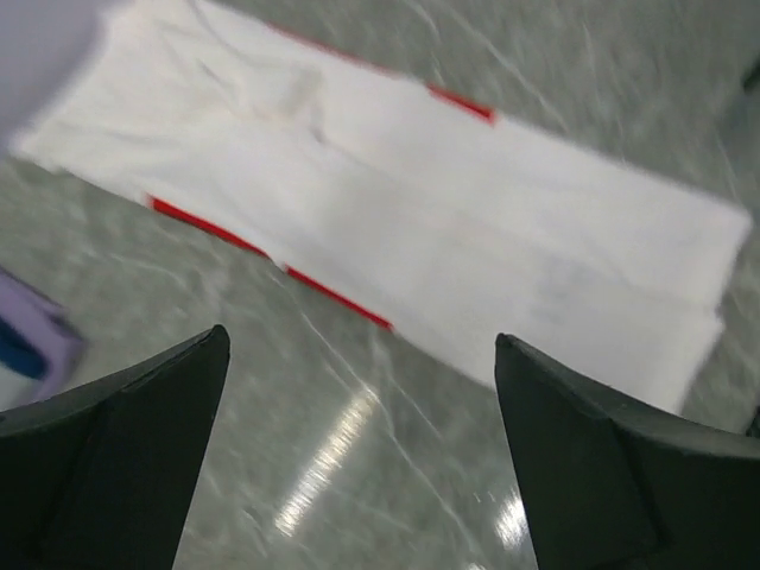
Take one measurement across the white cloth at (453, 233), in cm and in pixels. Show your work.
Actual size ≈ 65.3 cm
Endpoints: (75, 86), (716, 336)
Size in the image = √((716 − 75)² + (336 − 86)²) = 688 px
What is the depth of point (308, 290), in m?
0.405
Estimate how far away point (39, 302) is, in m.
0.421
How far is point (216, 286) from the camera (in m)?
0.415
